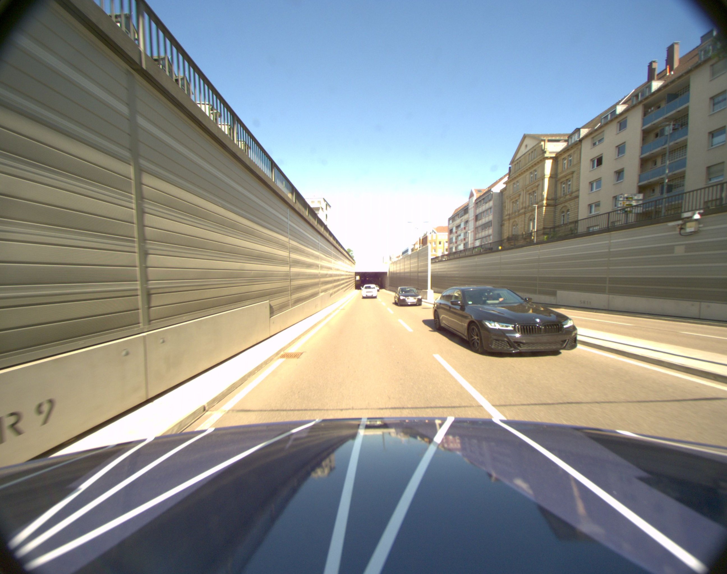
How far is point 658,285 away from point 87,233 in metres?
19.5

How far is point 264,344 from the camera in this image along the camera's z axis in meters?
6.94

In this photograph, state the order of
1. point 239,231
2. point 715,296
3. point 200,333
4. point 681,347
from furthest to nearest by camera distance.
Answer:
point 715,296 → point 681,347 → point 239,231 → point 200,333

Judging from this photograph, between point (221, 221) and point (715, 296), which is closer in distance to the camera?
point (221, 221)

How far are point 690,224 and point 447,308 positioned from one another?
1267cm

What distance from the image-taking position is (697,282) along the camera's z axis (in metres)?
10.8

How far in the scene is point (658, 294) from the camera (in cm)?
1226

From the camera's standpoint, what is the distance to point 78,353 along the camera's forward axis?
2.45m

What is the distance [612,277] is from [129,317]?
67.4 ft

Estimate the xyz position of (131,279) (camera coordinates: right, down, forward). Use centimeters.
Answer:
(-273, -13, 300)

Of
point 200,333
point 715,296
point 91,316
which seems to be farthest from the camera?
point 715,296

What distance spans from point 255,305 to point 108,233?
367 centimetres

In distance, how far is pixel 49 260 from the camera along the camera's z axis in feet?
7.34

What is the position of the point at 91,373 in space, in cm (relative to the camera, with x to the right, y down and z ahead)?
(-268, 82, 250)

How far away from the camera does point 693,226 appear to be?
1086 centimetres

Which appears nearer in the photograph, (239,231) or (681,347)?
(239,231)

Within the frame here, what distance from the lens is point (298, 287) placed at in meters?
10.2

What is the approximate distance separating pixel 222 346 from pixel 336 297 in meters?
17.7

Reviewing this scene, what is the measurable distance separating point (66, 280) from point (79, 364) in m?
0.81

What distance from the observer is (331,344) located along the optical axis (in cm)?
743

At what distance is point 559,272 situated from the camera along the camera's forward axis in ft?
61.3

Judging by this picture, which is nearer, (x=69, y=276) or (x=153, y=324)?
(x=69, y=276)

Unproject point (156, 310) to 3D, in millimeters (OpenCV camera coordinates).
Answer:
(-2733, 274, 3353)
